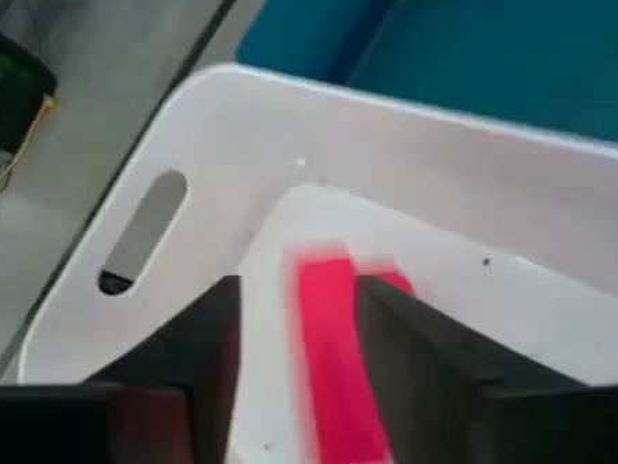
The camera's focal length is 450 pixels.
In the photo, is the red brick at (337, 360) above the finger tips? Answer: no
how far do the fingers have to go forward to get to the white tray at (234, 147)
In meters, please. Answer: 0.080 m
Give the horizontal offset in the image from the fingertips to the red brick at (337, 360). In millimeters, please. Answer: 12 mm to the right
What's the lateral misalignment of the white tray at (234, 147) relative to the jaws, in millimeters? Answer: 22 mm to the left
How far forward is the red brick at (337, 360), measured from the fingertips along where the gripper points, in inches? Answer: 0.6 in
